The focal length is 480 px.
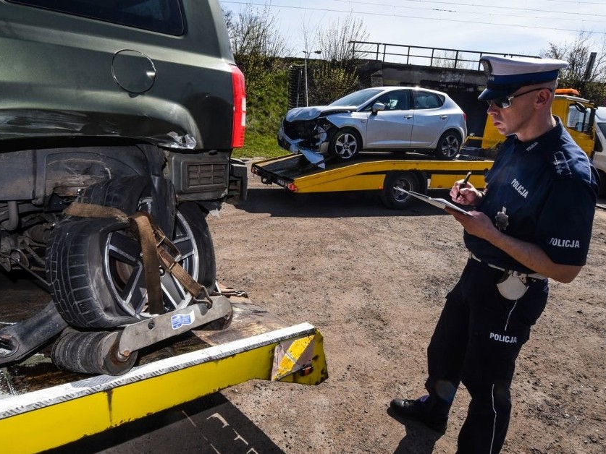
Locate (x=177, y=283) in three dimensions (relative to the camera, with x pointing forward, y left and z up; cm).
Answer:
(236, 61, -27)

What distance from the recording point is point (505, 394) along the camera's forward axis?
7.97 ft

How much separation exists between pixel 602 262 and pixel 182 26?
6796mm

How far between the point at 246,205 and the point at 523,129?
21.3ft

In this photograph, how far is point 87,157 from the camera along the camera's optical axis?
2379 mm

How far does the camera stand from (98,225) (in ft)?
6.88

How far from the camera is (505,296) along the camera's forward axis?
2348 millimetres

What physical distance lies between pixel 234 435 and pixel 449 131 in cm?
850

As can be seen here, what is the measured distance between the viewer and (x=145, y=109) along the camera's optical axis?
2137 mm

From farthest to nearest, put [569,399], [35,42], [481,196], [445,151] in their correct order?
[445,151] > [569,399] > [481,196] > [35,42]

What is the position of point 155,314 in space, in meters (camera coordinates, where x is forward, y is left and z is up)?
(2.15, 0.65, -0.39)

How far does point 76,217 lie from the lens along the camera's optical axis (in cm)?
218

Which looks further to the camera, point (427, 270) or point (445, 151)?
point (445, 151)

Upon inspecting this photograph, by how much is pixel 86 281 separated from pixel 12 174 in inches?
24.2

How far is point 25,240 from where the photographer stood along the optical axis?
2.58 metres

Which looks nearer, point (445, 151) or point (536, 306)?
point (536, 306)

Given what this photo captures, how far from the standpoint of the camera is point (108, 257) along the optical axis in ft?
7.06

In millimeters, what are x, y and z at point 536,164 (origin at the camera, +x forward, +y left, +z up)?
(2265, -1092, 293)

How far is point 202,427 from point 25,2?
238 centimetres

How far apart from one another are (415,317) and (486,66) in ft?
8.96

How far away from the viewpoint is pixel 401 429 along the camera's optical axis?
120 inches

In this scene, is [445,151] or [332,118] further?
[445,151]

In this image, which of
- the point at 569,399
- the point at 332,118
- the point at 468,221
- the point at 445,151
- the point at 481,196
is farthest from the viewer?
the point at 445,151
